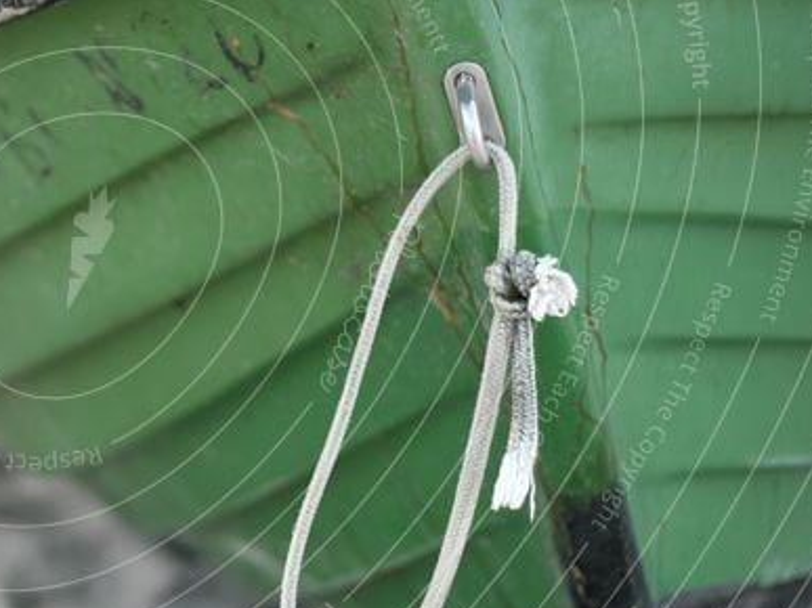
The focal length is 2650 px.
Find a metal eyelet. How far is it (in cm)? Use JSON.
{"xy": [473, 110], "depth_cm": 160.0}
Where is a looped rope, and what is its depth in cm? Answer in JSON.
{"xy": [504, 361], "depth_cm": 162.6}
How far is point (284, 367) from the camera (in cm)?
181.0
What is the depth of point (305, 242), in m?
1.725
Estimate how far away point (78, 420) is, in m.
1.962
